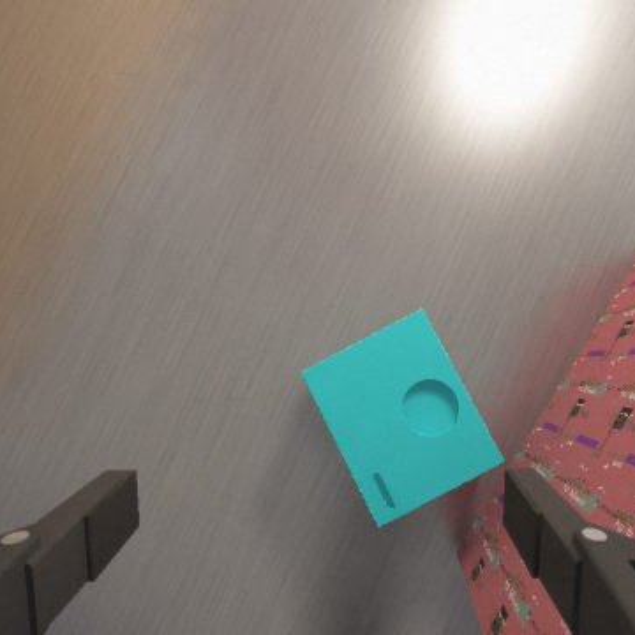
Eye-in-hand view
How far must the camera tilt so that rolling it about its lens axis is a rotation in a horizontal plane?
11 degrees
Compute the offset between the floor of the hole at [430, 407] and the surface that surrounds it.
0.005 m
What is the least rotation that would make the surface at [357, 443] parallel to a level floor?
0 degrees
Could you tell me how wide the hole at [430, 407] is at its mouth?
0.031 m
